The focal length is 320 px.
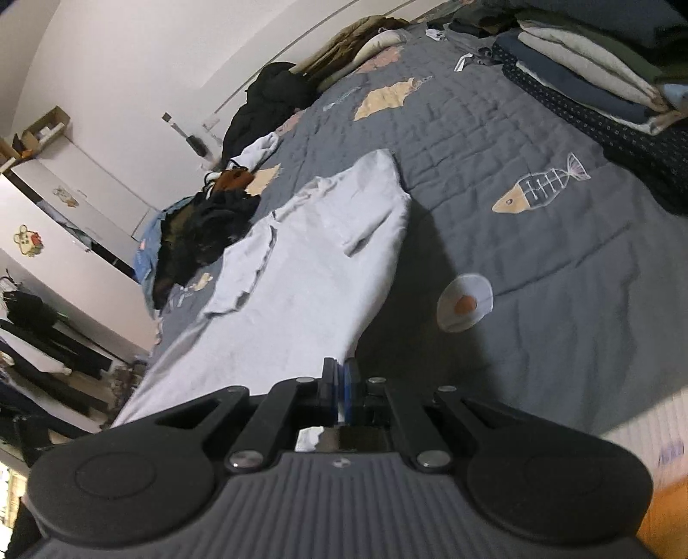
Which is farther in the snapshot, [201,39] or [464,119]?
[201,39]

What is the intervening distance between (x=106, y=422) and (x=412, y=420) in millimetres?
2519

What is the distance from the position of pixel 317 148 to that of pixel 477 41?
1.851ft

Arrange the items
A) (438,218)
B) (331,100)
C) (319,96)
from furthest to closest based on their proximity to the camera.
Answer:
(319,96) > (331,100) > (438,218)

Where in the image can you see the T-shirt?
(301,267)

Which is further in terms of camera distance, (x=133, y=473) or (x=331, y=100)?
(x=331, y=100)

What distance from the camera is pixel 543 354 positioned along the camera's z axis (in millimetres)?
236

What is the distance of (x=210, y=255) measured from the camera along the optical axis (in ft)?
2.999

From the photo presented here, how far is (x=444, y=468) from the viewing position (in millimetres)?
55

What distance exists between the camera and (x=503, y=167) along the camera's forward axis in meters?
0.380

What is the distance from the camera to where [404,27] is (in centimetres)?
123.0

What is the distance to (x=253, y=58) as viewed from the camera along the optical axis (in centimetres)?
149.1

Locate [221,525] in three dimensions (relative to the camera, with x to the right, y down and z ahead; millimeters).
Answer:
(-19, 38, 38)

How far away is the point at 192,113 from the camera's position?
1797mm

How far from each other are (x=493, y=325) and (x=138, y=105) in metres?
2.557

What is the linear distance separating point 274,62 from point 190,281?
1294 mm

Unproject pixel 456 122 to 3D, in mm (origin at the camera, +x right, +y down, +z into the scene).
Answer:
(219, -315, 516)

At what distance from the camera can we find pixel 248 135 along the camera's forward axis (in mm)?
1485
